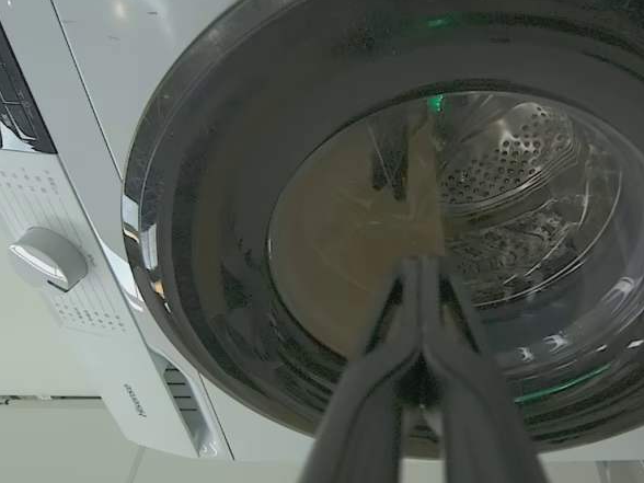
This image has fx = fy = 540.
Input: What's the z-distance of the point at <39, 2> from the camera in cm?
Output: 35.8
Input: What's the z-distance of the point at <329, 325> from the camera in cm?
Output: 48.3
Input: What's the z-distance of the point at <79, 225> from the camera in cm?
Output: 46.4
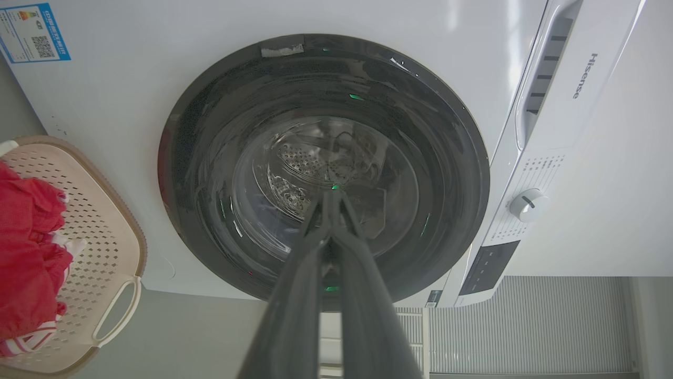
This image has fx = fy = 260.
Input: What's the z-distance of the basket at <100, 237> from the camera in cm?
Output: 46.7
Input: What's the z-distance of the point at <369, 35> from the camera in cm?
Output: 29.8
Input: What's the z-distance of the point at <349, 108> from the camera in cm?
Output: 34.0
